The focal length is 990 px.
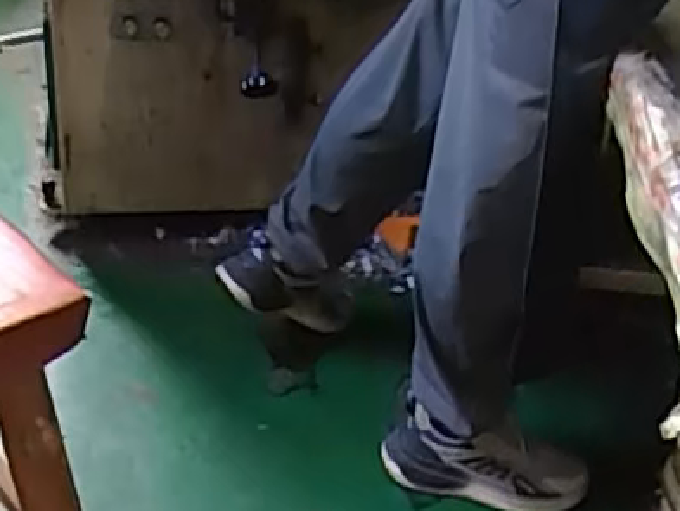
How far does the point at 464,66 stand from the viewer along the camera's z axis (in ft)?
3.777

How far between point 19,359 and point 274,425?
0.706 meters

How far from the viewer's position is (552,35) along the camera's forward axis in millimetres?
1000

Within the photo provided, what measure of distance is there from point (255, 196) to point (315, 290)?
343 mm

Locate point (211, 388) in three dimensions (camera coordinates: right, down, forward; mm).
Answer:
(-199, 206, 1529)

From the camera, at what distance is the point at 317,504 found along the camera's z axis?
4.440ft

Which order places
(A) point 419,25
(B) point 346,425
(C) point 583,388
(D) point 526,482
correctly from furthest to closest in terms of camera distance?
(C) point 583,388 → (B) point 346,425 → (D) point 526,482 → (A) point 419,25

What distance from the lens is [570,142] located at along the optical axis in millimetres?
1035

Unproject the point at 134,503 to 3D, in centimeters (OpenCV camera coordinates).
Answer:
(-27.4, 32.8, 130.8)

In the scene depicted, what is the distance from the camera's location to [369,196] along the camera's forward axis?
143.7 centimetres

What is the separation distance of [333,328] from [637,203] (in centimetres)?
87.7

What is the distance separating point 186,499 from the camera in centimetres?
132.0

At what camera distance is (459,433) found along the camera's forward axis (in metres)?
1.349

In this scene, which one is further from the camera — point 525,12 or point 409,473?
point 409,473

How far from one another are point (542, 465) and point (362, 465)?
0.252 m

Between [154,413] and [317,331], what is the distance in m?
0.322

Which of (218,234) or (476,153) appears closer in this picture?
(476,153)

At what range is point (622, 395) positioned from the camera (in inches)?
69.01

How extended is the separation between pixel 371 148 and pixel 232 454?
1.556 ft

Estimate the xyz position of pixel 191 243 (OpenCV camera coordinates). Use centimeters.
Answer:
(-28.8, -2.3, 190.5)

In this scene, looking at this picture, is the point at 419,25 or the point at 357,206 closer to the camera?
the point at 419,25

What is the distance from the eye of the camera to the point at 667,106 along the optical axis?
877 mm

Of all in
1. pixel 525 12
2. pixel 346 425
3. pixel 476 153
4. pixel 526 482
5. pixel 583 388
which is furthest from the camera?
pixel 583 388
